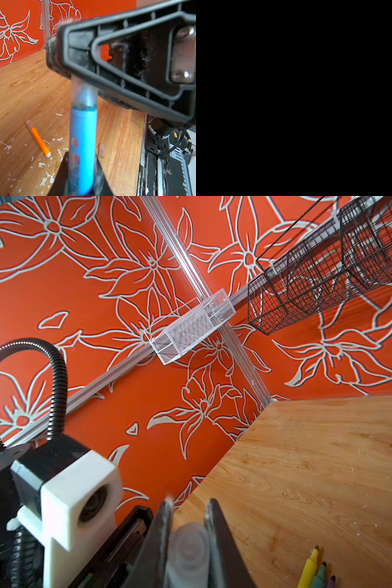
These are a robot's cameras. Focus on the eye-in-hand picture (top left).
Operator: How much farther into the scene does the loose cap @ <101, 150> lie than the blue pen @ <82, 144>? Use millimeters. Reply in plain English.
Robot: From the camera, the loose cap @ <101, 150> is more distant than the blue pen @ <82, 144> by 286 mm.
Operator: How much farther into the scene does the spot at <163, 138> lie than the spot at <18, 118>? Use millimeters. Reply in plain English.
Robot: From the camera, the spot at <163, 138> is more distant than the spot at <18, 118> by 102 mm.
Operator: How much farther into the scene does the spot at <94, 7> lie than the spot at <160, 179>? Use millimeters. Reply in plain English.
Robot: From the camera, the spot at <94, 7> is more distant than the spot at <160, 179> by 221 mm.
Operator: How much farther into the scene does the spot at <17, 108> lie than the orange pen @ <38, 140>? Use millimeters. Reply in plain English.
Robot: From the camera, the spot at <17, 108> is more distant than the orange pen @ <38, 140> by 58 mm.
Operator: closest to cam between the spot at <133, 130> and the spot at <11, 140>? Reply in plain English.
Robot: Of the spot at <133, 130> and the spot at <11, 140>, the camera is closer to the spot at <11, 140>.
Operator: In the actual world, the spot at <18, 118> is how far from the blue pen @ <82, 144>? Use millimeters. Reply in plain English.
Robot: Taking depth into account, the spot at <18, 118> and the blue pen @ <82, 144> are 385 mm apart.
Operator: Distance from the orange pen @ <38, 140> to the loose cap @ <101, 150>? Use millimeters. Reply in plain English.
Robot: A straight line from the loose cap @ <101, 150> to the orange pen @ <38, 140> would be 189 mm long.
